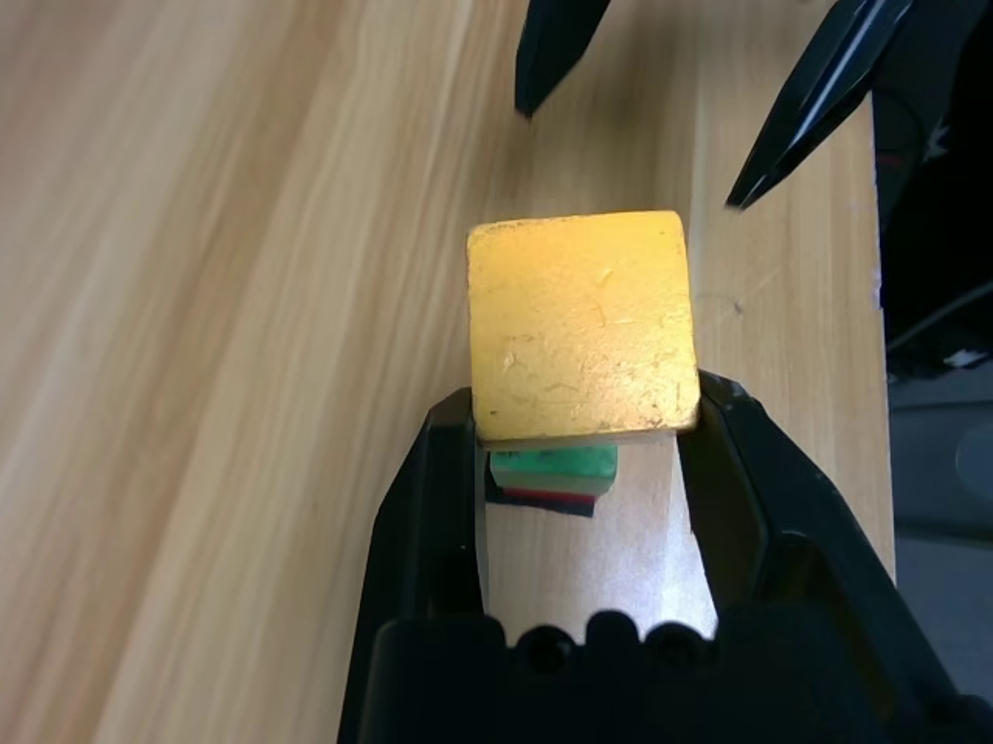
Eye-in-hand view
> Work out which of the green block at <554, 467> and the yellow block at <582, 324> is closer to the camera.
yellow block
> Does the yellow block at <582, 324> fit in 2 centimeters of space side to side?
no
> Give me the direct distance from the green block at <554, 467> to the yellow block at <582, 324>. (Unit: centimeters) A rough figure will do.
10
